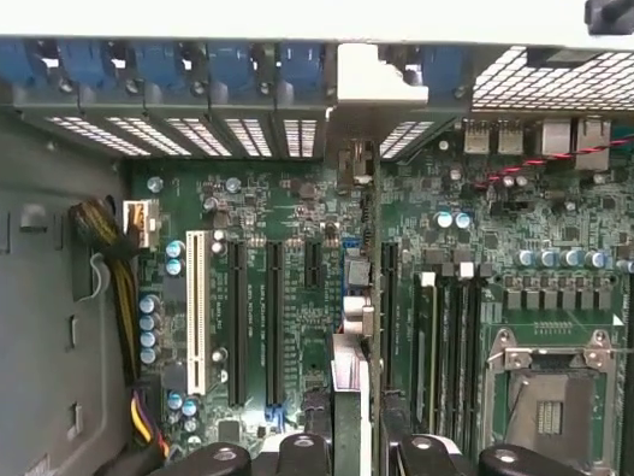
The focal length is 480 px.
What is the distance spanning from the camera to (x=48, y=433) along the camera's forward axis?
0.590 feet

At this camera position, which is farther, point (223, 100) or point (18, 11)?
point (223, 100)

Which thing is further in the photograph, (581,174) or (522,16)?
(581,174)

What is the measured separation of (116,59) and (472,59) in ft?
0.35

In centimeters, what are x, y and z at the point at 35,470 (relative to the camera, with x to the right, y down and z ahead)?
(-10.4, 8.6, 17.0)

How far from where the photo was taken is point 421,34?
109mm

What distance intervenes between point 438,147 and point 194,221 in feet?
0.45

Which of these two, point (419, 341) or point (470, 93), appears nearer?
point (470, 93)

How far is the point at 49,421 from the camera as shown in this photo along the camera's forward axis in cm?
18.1

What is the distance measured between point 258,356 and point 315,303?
1.69 inches

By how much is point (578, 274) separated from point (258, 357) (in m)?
0.18

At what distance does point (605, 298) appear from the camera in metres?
0.26

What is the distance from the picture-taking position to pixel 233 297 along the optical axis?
0.25m

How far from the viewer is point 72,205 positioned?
0.20m

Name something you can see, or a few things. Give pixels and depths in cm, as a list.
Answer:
- CPU socket (546, 406): 26.2 cm
- gpu (349, 450): 13.0 cm

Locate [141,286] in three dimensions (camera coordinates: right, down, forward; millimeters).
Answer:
(-95, 26, 256)

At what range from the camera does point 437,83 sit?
14.4 cm

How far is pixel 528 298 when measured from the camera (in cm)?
25.5
